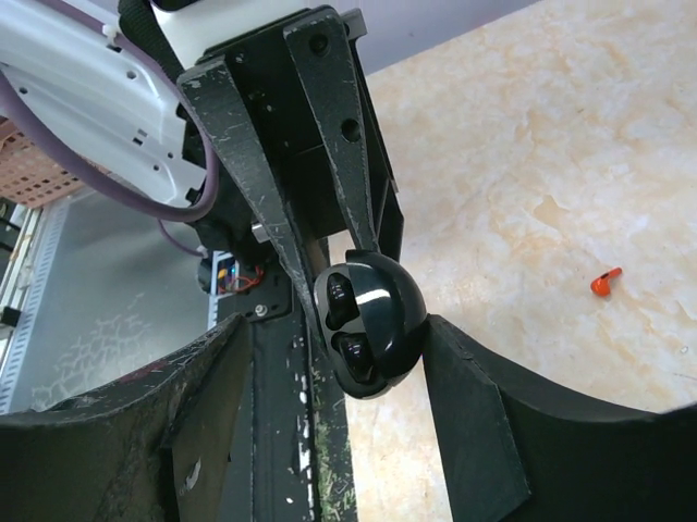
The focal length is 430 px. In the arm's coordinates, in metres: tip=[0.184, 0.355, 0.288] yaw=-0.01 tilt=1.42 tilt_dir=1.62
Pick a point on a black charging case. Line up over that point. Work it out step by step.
Black charging case: pixel (376, 299)
Where the gripper would land: (337, 322)
Offset right in the image ≈ 0.017 m
Offset up in the image ≈ 0.001 m
Image right, in the arm's axes = (cos(yaw), sin(yaw)) = (cos(-0.01), sin(-0.01)) = (1.000, -0.010)
Image up, in the arm's axes = (-sin(yaw), cos(yaw)) = (0.010, 1.000)
Move = offset right × image right + offset up × image up = 0.017 × (1.000, -0.010) + 0.001 × (0.010, 1.000) = (0.017, 0.001) m
New position = tip + move = (0.184, 0.355) + (0.017, 0.001) = (0.201, 0.356) m
Length of the move = √(0.017² + 0.001²) = 0.017 m
Lined up before moving (within 0.02 m)? 0.017 < 0.02, so yes
